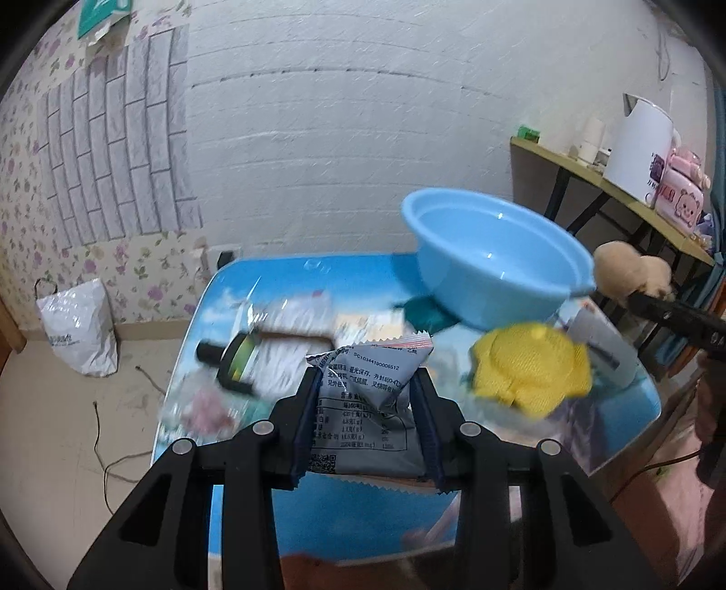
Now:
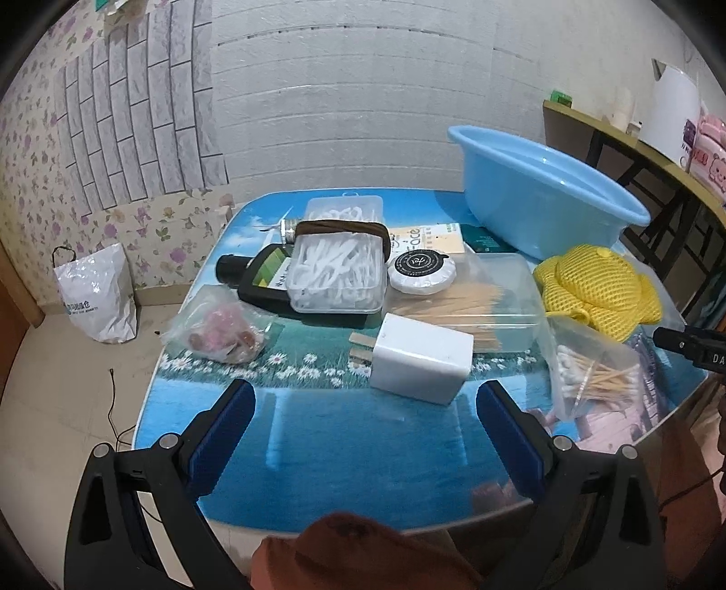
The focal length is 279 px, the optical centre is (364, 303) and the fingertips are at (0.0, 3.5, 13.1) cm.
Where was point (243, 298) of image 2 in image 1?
[222, 383]
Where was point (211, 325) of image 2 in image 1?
[198, 409]
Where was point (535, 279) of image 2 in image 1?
[471, 357]
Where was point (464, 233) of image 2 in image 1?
[410, 314]
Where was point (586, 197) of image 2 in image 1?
[519, 284]
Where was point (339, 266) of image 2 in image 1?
[295, 371]
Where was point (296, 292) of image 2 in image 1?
[262, 392]
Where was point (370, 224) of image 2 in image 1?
[319, 335]
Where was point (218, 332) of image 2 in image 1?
[204, 416]
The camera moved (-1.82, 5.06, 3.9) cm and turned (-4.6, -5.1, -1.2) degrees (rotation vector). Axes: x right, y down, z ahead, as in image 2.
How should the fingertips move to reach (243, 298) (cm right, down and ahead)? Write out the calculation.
Match in image 1: (222, 383)
Lens distortion: too large to triangulate
Depth ≈ 17.0 cm
Right of the camera ≈ -7.9 cm
Down from the camera ≈ -0.3 cm
Offset = (right, down, depth) − fingertips = (-7.9, -0.3, 17.0) − (0.0, 3.5, 13.1) = (-7.9, -3.8, 3.9) cm
Would the fingertips close on that exact spot? no
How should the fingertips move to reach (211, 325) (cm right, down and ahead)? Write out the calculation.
Match in image 1: (198, 409)
Lens distortion: too large to triangulate
Depth ≈ 15.0 cm
Right of the camera ≈ -9.2 cm
Down from the camera ≈ 1.4 cm
Offset = (right, down, depth) − fingertips = (-9.2, 1.4, 15.0) − (0.0, 3.5, 13.1) = (-9.2, -2.1, 1.9) cm
Would the fingertips close on that exact spot? no
